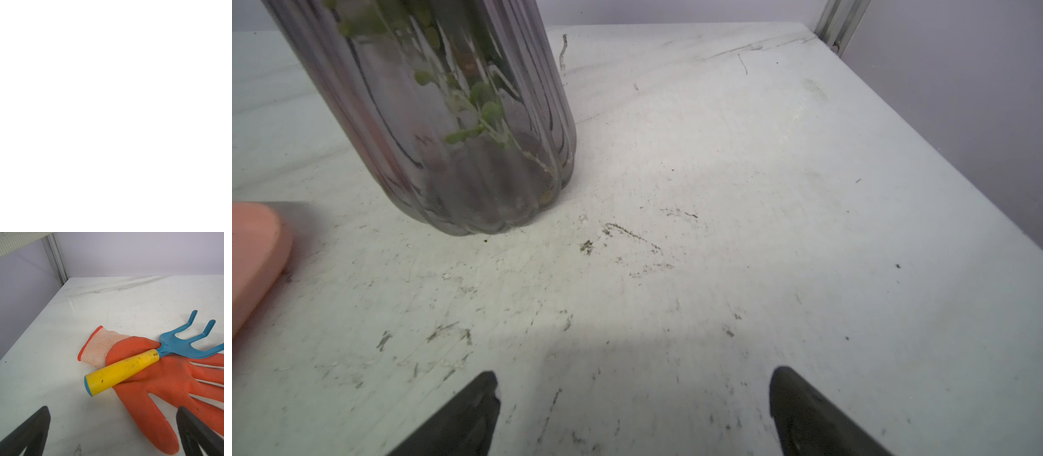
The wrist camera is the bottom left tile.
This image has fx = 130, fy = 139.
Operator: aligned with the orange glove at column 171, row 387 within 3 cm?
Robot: no
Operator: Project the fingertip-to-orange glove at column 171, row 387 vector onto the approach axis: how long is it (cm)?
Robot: Approximately 4.5 cm.
